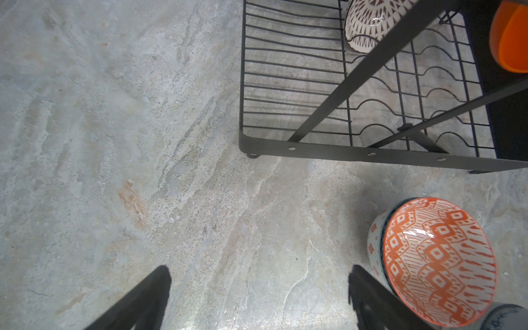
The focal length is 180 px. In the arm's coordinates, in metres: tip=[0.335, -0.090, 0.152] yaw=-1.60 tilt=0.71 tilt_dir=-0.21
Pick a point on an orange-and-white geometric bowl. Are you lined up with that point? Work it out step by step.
Orange-and-white geometric bowl: at (437, 260)
Going straight down, the gripper lands at: (243, 237)
Gap right in the image ~ 0.236 m
Gap up in the image ~ -0.024 m
Image right, in the arm's axes = (cos(yaw), sin(yaw)) = (cos(-1.60), sin(-1.60)) = (-0.029, -1.000)
Image up, in the arm's axes = (-sin(yaw), cos(yaw)) = (1.000, -0.029)
Move = gap right * image right + gap up * image up = 0.236 * (-0.029, -1.000) + (-0.024) * (1.000, -0.029) = (-0.031, -0.235) m
New position = tip + move = (0.335, -0.090) + (-0.031, -0.235) = (0.304, -0.325) m
Distance to move = sqrt((-0.031)**2 + (-0.235)**2) = 0.237 m
Lined up (within 0.02 m)? 0.237 >= 0.02, so no
